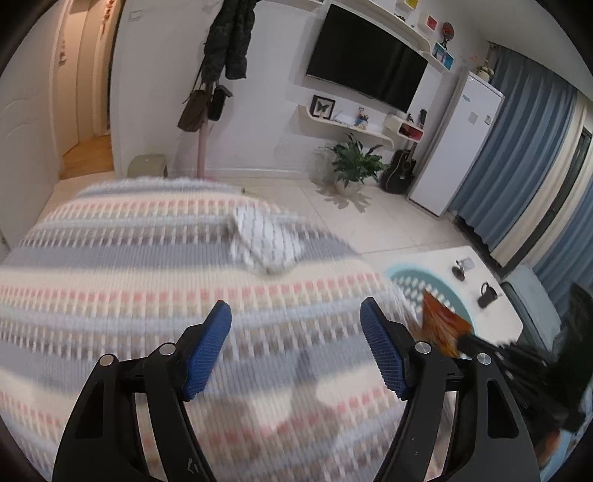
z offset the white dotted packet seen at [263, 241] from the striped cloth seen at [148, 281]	51 millimeters
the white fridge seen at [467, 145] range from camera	1661 millimeters
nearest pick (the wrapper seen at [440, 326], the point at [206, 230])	the wrapper seen at [440, 326]
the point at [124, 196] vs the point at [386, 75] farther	the point at [386, 75]
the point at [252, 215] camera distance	241 millimeters
